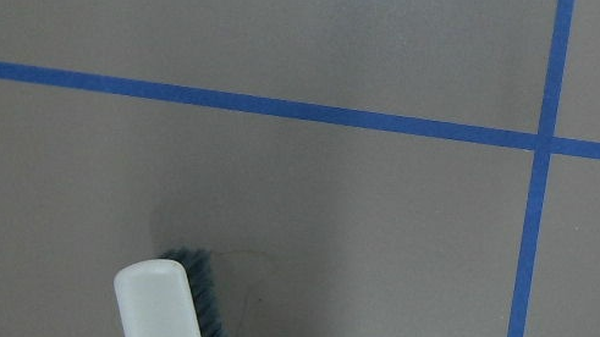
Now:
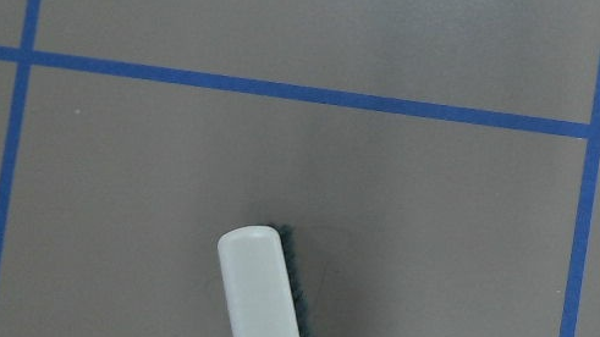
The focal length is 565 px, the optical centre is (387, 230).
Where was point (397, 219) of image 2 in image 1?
[327, 240]
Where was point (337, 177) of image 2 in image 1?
[258, 194]
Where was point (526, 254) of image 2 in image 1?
[468, 278]
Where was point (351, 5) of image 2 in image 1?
out of view
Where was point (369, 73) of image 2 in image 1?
[292, 76]
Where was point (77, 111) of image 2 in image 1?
out of view
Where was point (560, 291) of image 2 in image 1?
[505, 317]
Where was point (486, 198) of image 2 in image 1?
[425, 217]
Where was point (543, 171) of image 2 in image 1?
[486, 187]
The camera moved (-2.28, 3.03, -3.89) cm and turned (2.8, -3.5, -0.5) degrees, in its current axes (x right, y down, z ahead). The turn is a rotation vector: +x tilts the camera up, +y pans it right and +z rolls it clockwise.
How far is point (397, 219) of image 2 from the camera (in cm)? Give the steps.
Match in image 1: (327, 240)
Lens distortion: small
Without the rotation = (327, 240) rotated by (-2.8, 3.5, 0.5) degrees = (361, 267)
Disparity in y = 267 - 219 = 48 px
Pixels from centre = 267 - 230 = 37 px
Depth = (focal length × move down - pixels from centre × move ahead) / disparity = (565 × 3.03 - 37 × (-3.89)) / 48 = (1711.95 - (-143.93)) / 48 = 1855.88 / 48 = 38.7 cm
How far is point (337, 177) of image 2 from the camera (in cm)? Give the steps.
Match in image 1: (258, 194)
Lens distortion: small
Without the rotation = (258, 194) rotated by (-2.8, 3.5, 0.5) degrees = (294, 221)
Disparity in y = 221 - 177 = 44 px
Pixels from centre = 221 - 230 = -9 px
Depth = (focal length × move down - pixels from centre × move ahead) / disparity = (565 × 3.03 - (-9) × (-3.89)) / 44 = (1711.95 - 35.01) / 44 = 1676.94 / 44 = 38.1 cm
